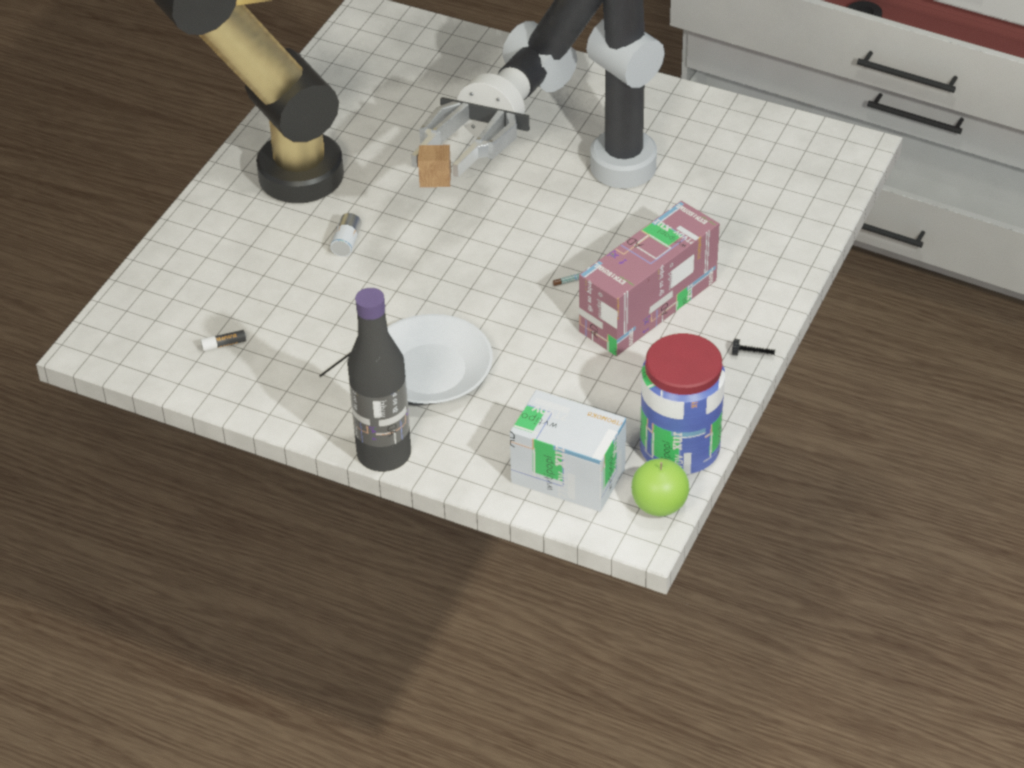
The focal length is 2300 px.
check: width of the bottle < 0.028 meters? Write 1 for yes and 0 for no.

0

What's the real length of the box seen at column 648, row 277, longest dimension? Measure in metres. Number only.

0.20

